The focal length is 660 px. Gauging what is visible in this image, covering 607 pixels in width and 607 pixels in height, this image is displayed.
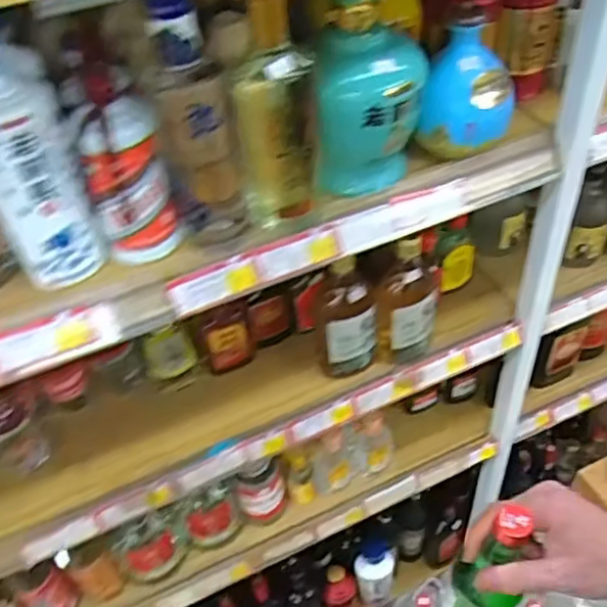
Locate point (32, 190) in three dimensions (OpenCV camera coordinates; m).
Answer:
(-0.228, -0.095, 0.558)

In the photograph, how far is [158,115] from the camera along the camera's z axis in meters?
0.564

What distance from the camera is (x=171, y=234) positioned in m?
0.649

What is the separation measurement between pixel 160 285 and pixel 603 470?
3.818 ft

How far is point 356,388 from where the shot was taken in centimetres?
90.8

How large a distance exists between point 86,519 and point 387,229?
50.3 centimetres

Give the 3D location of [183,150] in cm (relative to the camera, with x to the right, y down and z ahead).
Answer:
(-10.8, -13.7, 59.1)

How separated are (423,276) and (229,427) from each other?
33.0 cm

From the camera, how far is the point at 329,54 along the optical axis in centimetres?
61.6

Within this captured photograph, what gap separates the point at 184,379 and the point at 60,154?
17.21 inches

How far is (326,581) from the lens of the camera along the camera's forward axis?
56.12 inches

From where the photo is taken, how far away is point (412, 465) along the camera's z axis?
3.694 feet

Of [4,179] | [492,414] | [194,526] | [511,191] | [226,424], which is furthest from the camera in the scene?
[492,414]

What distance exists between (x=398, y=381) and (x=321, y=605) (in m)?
0.755

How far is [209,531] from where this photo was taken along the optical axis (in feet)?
3.391

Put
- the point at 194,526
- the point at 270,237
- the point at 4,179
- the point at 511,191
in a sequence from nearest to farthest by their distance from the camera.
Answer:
1. the point at 4,179
2. the point at 270,237
3. the point at 511,191
4. the point at 194,526

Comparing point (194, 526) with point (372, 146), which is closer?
point (372, 146)

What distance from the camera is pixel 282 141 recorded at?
59.5 centimetres

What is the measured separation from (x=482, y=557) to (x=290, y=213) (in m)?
0.365

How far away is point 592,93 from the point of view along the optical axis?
70.3cm

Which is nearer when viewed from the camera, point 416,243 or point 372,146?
point 372,146

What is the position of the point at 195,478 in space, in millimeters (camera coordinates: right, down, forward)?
(-138, 224, 843)

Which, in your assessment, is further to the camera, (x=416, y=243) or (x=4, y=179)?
(x=416, y=243)
